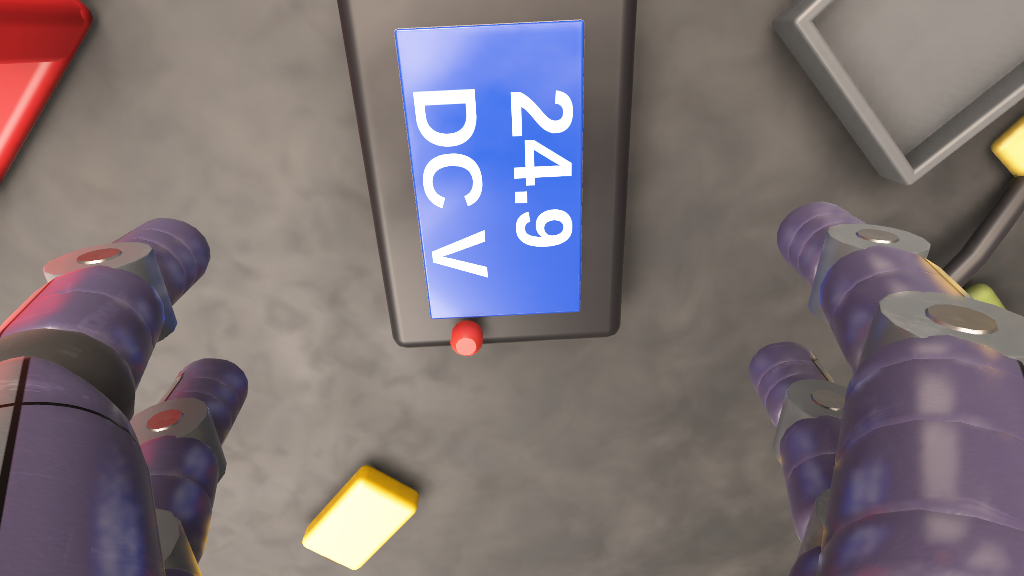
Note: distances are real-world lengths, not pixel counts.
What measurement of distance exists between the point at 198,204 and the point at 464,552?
0.938 feet

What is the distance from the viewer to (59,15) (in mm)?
206

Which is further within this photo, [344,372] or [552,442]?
[552,442]

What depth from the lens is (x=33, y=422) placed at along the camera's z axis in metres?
0.060

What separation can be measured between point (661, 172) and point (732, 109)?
0.043 metres

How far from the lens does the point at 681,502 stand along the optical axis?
36.0cm

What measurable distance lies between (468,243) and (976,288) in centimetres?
27.8

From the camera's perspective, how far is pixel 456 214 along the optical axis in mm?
237

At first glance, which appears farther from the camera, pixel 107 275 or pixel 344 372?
pixel 344 372

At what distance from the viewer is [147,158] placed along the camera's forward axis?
252mm

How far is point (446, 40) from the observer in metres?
0.206

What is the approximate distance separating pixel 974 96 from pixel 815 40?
0.303ft

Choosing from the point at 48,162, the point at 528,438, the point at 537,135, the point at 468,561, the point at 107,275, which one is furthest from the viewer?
the point at 468,561

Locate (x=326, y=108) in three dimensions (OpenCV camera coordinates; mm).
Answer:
(-87, -84, 244)

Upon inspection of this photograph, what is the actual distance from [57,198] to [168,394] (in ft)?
0.619

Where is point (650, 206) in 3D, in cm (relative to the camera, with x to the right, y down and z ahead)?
(7.1, -4.2, 26.9)

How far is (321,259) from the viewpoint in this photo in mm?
276

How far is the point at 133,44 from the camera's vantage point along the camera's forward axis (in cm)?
23.0

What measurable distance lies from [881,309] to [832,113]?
0.696ft

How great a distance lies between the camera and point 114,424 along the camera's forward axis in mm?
68

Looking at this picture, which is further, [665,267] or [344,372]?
[344,372]

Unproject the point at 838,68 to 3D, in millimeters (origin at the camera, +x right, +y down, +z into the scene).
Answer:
(139, -93, 222)

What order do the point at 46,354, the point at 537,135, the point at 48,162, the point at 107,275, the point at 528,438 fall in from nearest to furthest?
the point at 46,354
the point at 107,275
the point at 537,135
the point at 48,162
the point at 528,438
